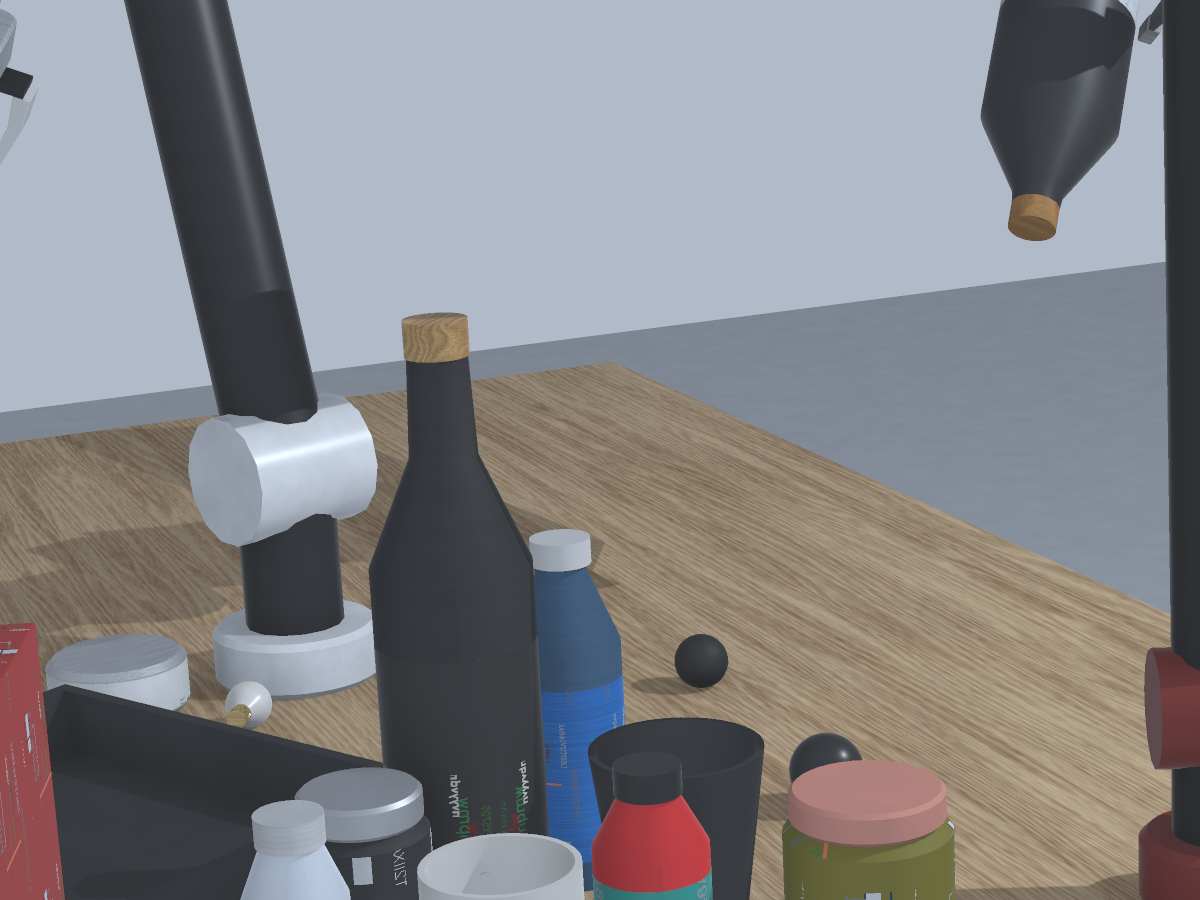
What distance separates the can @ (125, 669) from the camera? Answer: Approximately 158 cm
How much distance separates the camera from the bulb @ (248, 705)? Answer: Approximately 156 cm
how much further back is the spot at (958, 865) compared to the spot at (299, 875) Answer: Approximately 23 cm
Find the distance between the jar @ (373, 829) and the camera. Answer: Approximately 116 cm
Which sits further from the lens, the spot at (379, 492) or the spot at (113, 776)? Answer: The spot at (379, 492)
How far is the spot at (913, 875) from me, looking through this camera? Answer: Approximately 114 cm
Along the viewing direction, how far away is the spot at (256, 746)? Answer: Approximately 144 cm
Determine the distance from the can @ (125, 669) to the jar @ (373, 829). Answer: Approximately 46 cm
